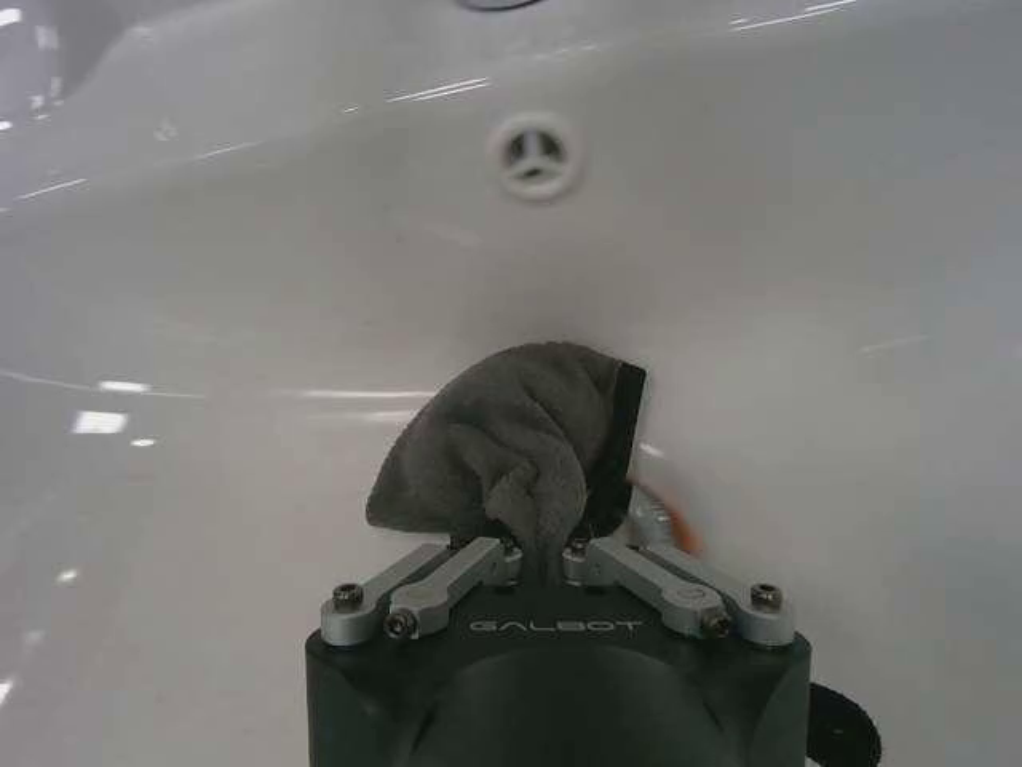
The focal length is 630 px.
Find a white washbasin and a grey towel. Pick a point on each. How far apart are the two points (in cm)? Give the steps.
White washbasin: pixel (241, 320), depth ≈ 23.8 cm
Grey towel: pixel (511, 440), depth ≈ 20.0 cm
Offset across the image ≈ 11.2 cm
Depth offset = 23.8 - 20.0 = 3.8 cm
Total distance = √(offset across the image² + depth offset²) = √(11.2² + 3.8²) = 11.8 cm
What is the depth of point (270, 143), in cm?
20.3
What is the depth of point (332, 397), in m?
0.249
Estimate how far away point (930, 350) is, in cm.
19.8
